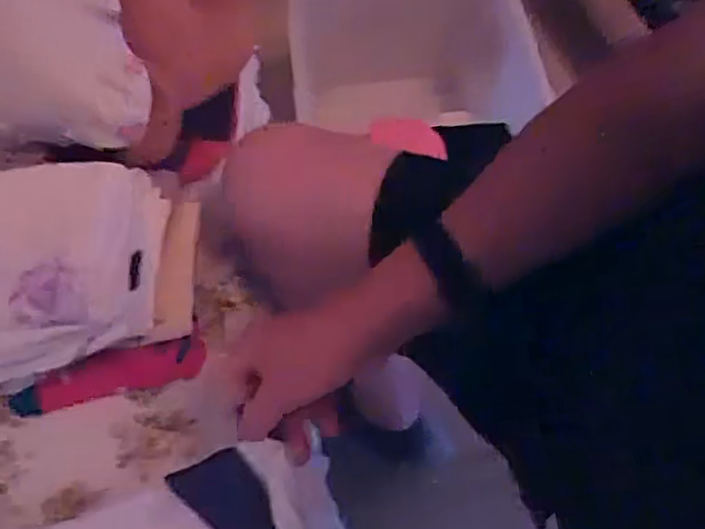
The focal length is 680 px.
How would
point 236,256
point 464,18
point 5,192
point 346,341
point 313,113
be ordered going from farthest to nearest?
point 313,113, point 464,18, point 236,256, point 5,192, point 346,341

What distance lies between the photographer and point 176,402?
66.6cm

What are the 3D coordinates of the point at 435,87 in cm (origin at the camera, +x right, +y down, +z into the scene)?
(16.4, -35.6, 135.1)

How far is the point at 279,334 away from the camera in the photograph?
517 millimetres

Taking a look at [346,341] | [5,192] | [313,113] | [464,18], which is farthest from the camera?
[313,113]

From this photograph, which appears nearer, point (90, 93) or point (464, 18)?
point (90, 93)

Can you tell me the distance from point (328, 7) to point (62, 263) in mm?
806

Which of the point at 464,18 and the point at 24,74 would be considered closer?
the point at 24,74

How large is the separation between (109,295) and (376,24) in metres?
0.854

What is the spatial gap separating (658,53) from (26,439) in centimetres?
63.0

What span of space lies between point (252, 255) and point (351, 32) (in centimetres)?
67.7

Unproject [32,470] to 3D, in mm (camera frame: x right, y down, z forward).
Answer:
(-299, 192, 637)

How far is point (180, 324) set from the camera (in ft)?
2.038

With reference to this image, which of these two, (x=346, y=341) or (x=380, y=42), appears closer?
(x=346, y=341)

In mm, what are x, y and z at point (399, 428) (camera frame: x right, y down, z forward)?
(60, 215, 921)

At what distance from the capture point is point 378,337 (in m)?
0.490

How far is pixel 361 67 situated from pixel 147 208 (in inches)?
31.04

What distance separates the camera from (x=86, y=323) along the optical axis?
55.4 centimetres

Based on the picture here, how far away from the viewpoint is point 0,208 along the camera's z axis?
58.3 centimetres

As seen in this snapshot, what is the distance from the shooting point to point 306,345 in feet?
1.664

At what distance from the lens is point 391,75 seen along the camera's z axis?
132.3 cm

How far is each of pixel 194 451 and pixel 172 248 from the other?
19.0 cm

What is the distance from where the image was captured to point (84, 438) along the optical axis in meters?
0.649
